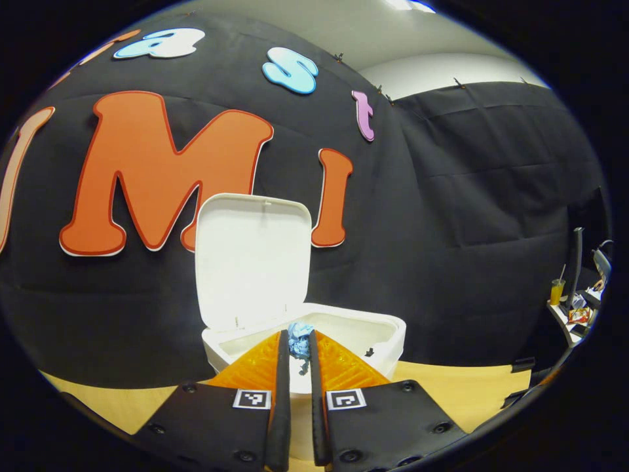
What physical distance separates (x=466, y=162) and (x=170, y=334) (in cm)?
122.5

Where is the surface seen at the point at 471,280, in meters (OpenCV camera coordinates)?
(0.724, 0.220, 0.742)

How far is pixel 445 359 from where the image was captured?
0.753m

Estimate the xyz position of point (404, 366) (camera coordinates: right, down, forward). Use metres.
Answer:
(0.269, 0.417, 0.452)

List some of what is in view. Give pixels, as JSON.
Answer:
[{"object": "blue crumpled paper", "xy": [299, 333]}, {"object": "white garbage bin", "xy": [382, 332]}]

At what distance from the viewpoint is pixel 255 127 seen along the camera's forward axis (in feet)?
1.169

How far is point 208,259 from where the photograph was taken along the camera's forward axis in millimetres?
228

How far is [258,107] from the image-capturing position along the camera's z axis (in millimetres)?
358

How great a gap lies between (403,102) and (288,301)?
1.282 meters

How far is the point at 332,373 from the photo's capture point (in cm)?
8.1

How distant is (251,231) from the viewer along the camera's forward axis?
0.908 ft

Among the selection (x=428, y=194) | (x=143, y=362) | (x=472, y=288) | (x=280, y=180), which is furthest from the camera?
(x=428, y=194)

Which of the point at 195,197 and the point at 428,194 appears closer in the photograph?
the point at 195,197

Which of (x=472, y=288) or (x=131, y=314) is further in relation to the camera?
(x=472, y=288)

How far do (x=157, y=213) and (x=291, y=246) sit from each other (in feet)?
0.726

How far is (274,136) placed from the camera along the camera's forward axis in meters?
0.397

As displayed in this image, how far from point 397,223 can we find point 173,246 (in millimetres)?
785

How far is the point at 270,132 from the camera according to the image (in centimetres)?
38.7
